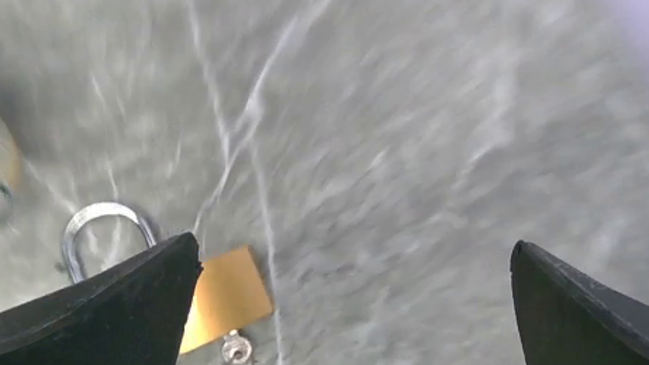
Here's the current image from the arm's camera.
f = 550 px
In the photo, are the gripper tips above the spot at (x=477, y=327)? Yes.
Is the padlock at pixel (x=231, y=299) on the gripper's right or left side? I'm going with left.
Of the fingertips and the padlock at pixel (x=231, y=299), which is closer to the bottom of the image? The padlock at pixel (x=231, y=299) is closer to the bottom edge than the fingertips.
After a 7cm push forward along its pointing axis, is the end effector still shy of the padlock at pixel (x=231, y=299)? yes
